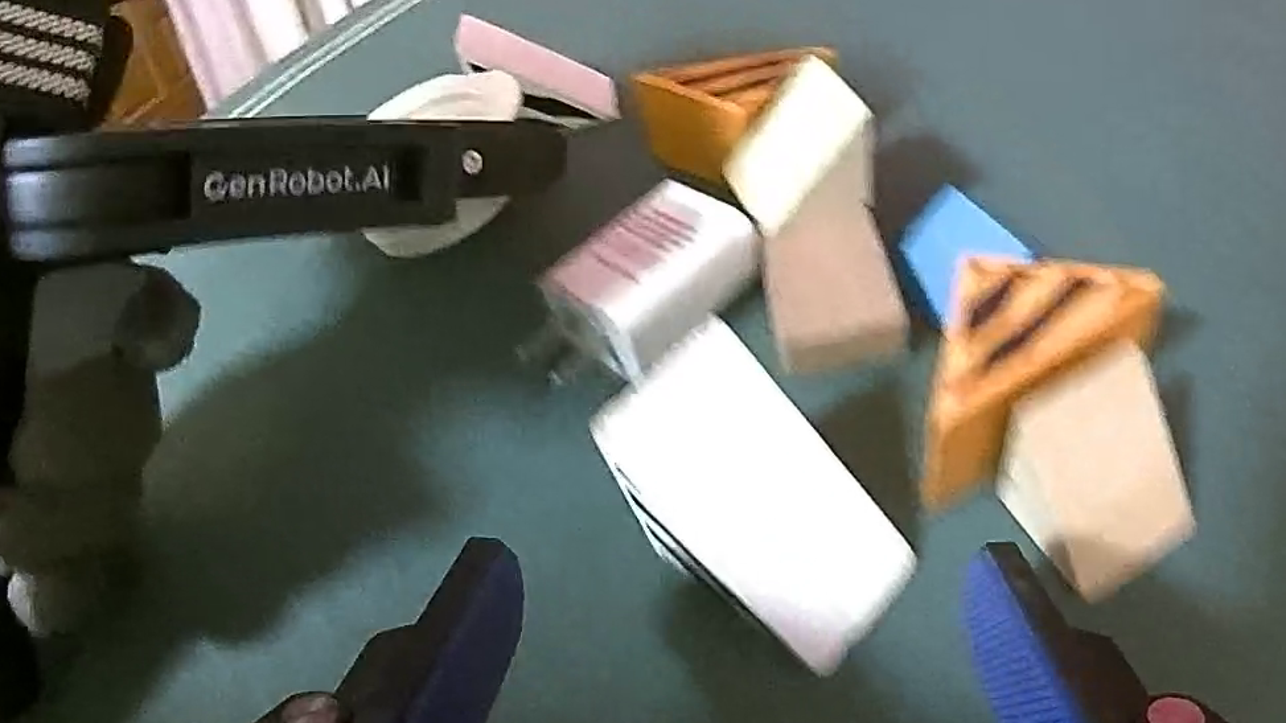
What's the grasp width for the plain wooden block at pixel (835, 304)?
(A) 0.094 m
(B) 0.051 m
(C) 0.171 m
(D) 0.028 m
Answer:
(D) 0.028 m
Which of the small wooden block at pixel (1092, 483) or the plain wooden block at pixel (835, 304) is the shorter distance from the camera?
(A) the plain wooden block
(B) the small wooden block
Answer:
(B) the small wooden block
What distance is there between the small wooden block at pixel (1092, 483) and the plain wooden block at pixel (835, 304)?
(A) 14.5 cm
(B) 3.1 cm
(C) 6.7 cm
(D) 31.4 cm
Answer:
(C) 6.7 cm
